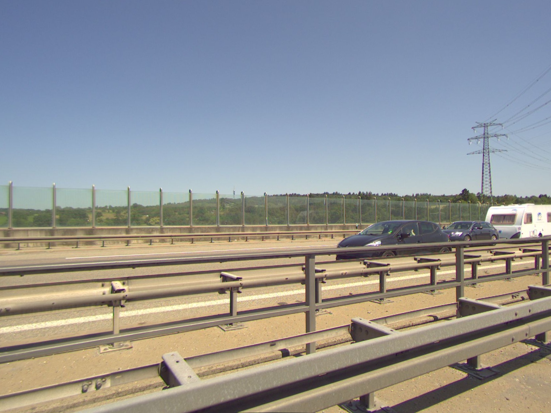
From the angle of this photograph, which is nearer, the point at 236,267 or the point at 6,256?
the point at 236,267

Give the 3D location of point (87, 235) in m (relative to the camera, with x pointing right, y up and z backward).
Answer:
(-10.66, -1.58, -19.15)

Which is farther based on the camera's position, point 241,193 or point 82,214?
point 241,193

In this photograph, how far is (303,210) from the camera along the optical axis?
94.4 feet

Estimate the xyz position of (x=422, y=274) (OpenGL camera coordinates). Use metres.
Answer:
(3.66, -1.63, -8.48)

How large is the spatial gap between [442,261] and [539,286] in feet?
5.66

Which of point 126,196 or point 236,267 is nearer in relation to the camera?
point 236,267

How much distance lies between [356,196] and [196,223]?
15.7 metres

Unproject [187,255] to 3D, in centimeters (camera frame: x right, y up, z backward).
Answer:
(-359, -193, -1381)

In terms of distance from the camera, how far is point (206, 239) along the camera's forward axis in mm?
23373

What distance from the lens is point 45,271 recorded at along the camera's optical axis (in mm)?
9815

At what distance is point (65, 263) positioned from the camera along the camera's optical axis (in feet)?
37.9

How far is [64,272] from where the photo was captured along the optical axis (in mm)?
9500

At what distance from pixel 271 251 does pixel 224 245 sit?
16.0 ft

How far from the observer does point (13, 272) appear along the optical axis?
9607 mm

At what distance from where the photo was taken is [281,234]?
27.2m

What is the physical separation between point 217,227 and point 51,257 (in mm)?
11749

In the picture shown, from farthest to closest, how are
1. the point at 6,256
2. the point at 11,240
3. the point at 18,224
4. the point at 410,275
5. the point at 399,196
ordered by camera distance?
1. the point at 399,196
2. the point at 18,224
3. the point at 11,240
4. the point at 6,256
5. the point at 410,275

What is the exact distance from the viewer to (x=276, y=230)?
83.7 feet

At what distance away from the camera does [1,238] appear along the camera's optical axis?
17.2 metres

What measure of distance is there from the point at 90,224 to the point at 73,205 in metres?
1.37

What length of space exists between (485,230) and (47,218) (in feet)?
83.5

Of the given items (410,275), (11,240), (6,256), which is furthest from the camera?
(11,240)
